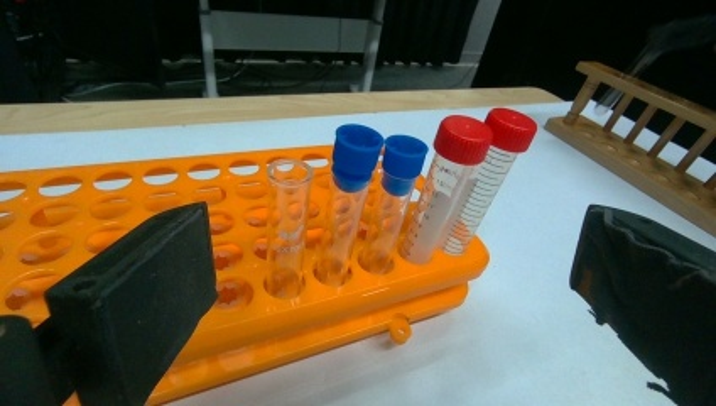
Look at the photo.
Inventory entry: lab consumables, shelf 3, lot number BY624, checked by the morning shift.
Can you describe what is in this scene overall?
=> An orange plastic rack with round holes sits on a white surface and holds several clear tubes, some with blue or red caps. A wooden rack stands off to the right, and the background is mostly dark. Two dark gripper fingers reach in from the left and right sides.
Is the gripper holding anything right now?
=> No, the gripper's fingers are open with nothing held between them.
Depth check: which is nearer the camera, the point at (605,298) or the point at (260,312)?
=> The point at (605,298), it seems.
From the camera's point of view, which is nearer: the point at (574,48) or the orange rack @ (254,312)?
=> It looks like the orange rack @ (254,312) is nearer.
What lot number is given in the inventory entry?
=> Lot number BY624
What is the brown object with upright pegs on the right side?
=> It is a wooden test tube rack.
